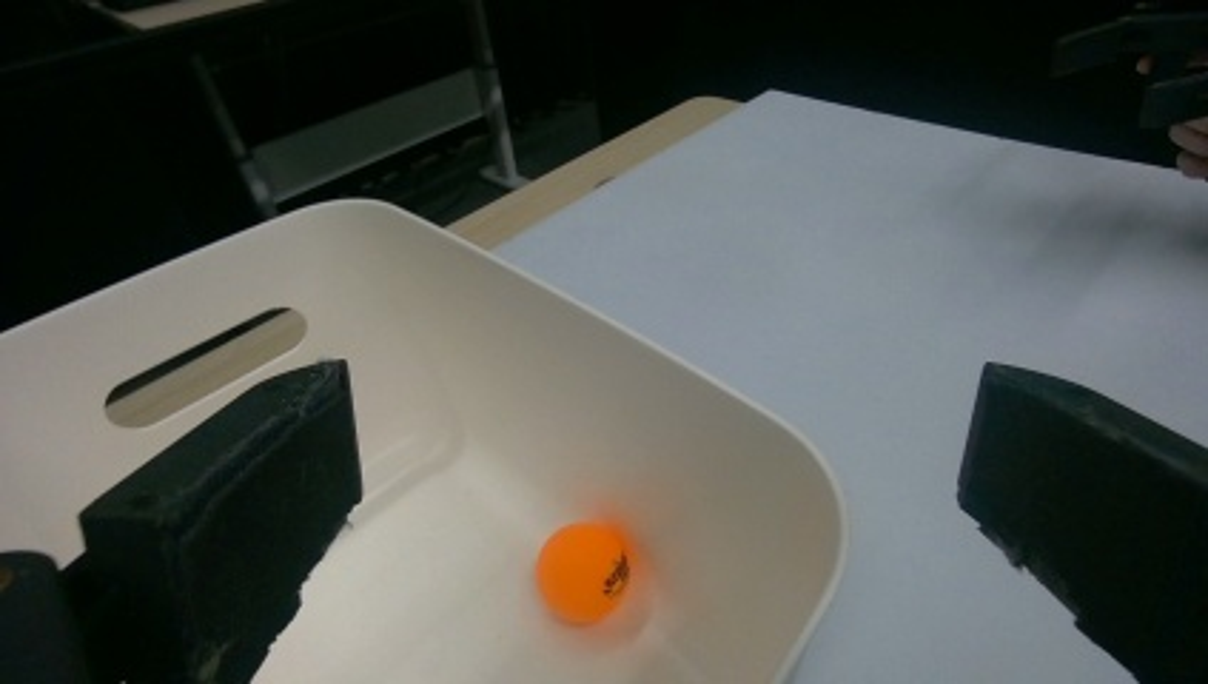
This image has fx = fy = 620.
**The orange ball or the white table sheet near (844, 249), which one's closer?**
the orange ball

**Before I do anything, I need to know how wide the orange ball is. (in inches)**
about 1.5 inches

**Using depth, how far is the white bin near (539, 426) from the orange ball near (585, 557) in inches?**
about 2.3 inches

